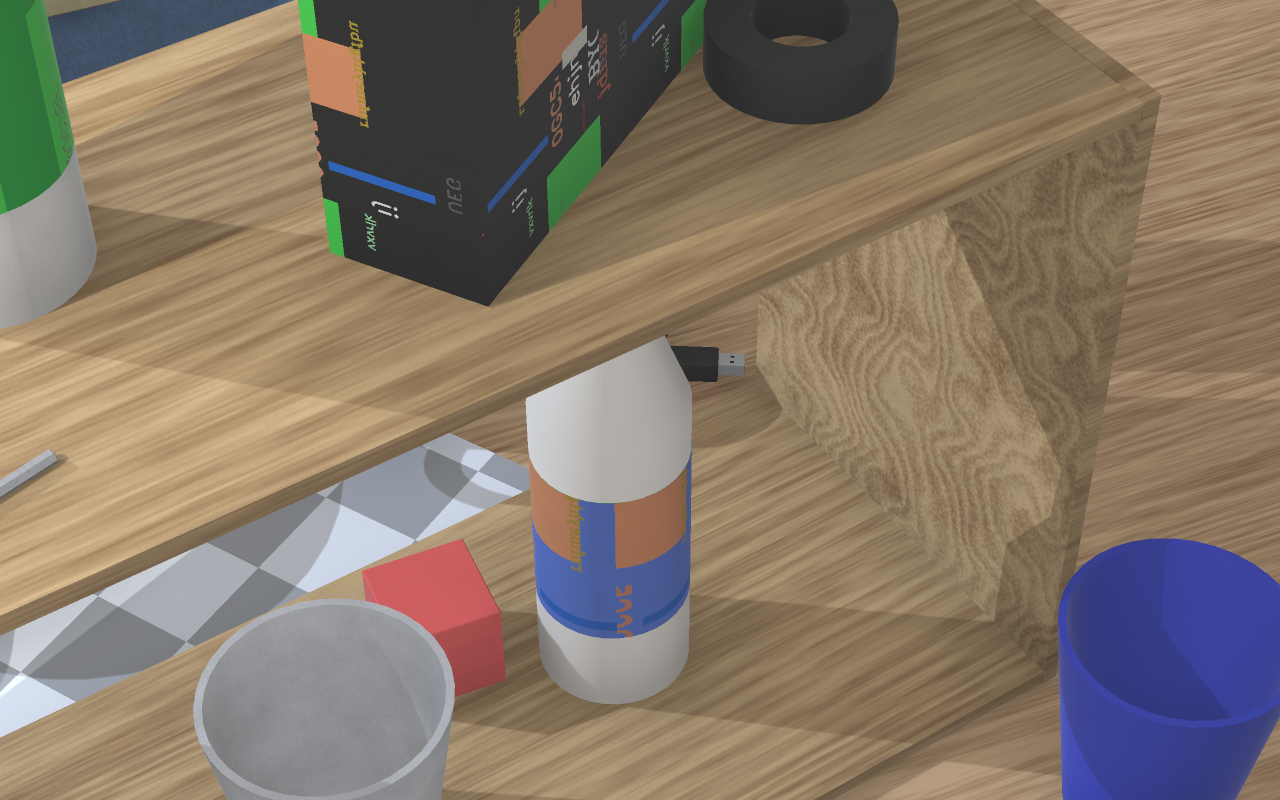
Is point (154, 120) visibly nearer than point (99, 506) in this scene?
No

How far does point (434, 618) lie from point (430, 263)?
263 mm

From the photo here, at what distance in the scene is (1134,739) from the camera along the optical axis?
83.3 cm

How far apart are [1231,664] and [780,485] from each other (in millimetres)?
216

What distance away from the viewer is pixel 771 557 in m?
0.99

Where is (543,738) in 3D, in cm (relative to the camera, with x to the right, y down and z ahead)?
(-3.7, 13.1, 92.9)

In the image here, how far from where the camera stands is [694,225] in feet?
2.34

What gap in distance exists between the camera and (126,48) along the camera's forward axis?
8.075ft

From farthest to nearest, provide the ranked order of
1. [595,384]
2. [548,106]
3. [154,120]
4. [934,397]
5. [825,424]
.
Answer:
1. [825,424]
2. [934,397]
3. [595,384]
4. [154,120]
5. [548,106]

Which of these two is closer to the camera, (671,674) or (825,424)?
(671,674)

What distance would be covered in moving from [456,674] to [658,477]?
5.27 inches

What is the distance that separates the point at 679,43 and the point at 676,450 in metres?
0.17

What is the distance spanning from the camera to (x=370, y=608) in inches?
33.71

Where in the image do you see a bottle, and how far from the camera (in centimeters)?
(613, 525), 86.8 centimeters

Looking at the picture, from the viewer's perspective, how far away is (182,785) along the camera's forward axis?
91.4 centimetres

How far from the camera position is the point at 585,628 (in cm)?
91.1

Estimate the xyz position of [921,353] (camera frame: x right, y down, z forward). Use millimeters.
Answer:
(109, -18, 934)

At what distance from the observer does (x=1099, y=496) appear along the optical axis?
1.03 metres
